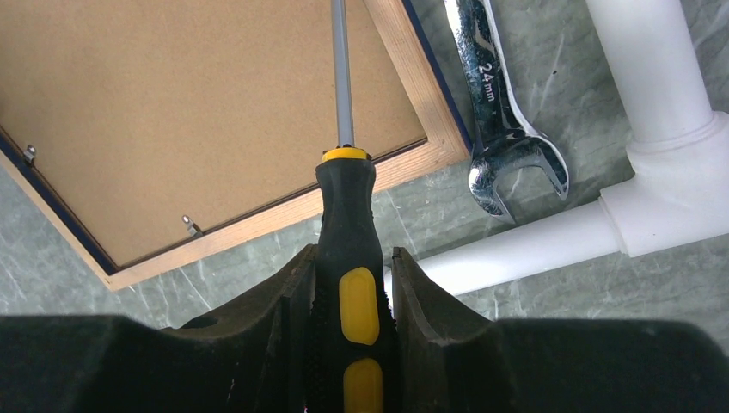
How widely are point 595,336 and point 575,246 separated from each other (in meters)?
0.16

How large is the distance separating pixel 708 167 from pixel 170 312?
40.3 centimetres

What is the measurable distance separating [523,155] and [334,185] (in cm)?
10.5

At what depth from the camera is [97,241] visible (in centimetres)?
32.1

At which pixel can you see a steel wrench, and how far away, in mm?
(499, 129), 179 mm

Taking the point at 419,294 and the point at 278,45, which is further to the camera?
the point at 278,45

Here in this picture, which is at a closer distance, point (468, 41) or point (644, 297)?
point (468, 41)

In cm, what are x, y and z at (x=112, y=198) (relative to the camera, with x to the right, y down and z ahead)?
(-20.2, -0.5, 28.8)

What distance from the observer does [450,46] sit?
17.6cm

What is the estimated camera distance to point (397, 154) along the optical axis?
199 mm

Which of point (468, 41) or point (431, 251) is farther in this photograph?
point (431, 251)

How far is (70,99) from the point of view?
9.94 inches

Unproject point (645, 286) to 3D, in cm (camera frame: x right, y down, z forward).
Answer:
(14.9, 4.4, 20.1)

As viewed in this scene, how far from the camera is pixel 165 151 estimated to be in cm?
24.9

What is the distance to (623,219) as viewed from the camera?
0.526 feet

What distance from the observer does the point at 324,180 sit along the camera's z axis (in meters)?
0.13

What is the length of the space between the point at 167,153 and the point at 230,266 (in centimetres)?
9.9

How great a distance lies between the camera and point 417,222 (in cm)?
22.6
